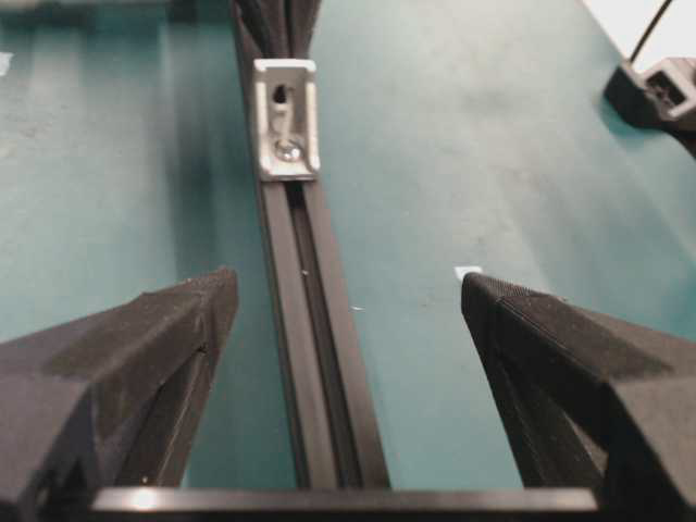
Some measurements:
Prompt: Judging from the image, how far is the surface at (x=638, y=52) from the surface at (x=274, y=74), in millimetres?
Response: around 262 millimetres

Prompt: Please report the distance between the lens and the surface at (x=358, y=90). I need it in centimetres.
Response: around 32 centimetres

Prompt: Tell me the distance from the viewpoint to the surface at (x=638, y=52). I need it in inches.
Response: around 15 inches

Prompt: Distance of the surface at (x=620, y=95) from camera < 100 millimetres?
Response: no

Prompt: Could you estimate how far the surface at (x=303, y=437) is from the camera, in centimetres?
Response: around 17 centimetres

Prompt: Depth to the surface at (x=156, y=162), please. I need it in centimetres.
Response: around 27 centimetres

